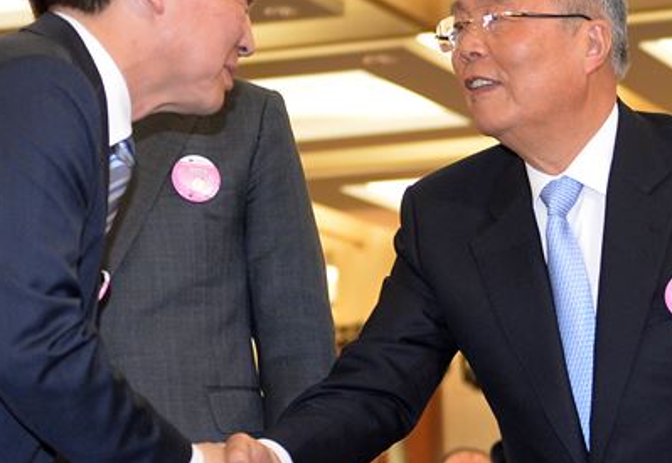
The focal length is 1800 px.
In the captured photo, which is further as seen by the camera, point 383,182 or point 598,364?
point 383,182

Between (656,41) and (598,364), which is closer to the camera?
(598,364)

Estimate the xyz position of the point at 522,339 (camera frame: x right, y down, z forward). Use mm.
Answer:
(289, 167, 2803)

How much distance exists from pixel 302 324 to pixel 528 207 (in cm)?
42

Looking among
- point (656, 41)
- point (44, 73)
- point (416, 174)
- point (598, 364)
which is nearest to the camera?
point (44, 73)

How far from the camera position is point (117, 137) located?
7.36 feet

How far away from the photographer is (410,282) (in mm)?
3055

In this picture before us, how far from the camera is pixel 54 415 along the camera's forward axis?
6.67ft

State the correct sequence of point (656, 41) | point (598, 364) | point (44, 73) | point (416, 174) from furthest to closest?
1. point (416, 174)
2. point (656, 41)
3. point (598, 364)
4. point (44, 73)

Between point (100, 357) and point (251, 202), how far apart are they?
798 mm

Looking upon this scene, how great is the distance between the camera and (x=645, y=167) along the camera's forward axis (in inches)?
113

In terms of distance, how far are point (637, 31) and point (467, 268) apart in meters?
7.05

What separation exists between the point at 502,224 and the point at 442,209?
131 mm

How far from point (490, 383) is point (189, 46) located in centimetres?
84

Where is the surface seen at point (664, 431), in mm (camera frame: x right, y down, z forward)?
(491, 299, 2712)

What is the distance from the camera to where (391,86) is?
1141cm

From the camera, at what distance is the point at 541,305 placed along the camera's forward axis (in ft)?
9.21

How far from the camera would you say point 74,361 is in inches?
79.5

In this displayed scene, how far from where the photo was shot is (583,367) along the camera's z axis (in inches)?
110

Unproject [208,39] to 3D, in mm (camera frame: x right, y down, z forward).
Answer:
(-169, -253, 2368)

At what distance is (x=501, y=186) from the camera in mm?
3000

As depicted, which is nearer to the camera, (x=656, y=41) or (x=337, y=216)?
(x=656, y=41)

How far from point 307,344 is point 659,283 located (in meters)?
0.55
